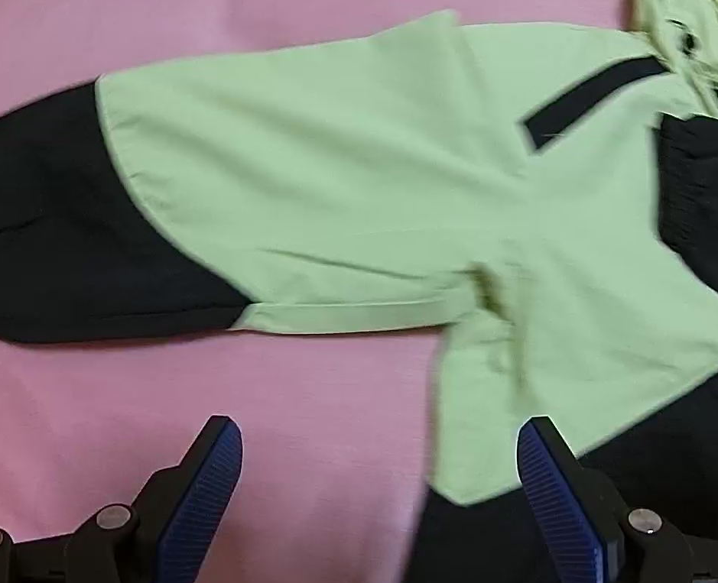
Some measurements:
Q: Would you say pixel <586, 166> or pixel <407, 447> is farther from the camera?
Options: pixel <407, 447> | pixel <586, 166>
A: pixel <586, 166>
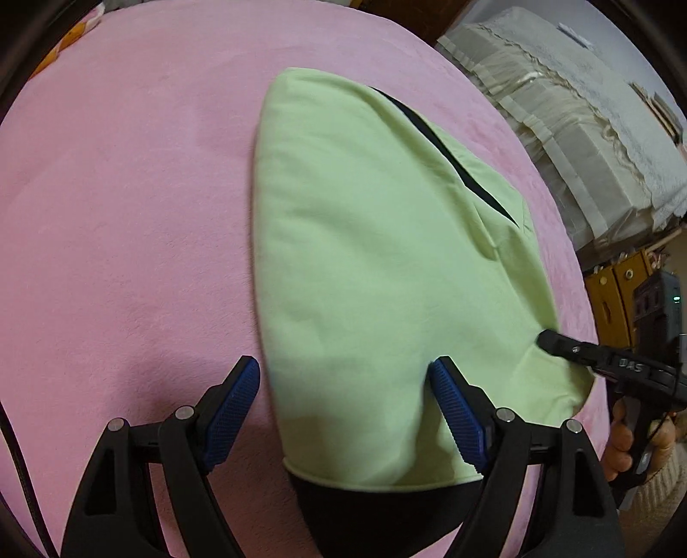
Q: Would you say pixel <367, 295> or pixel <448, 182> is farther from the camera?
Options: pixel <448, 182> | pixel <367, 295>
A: pixel <448, 182>
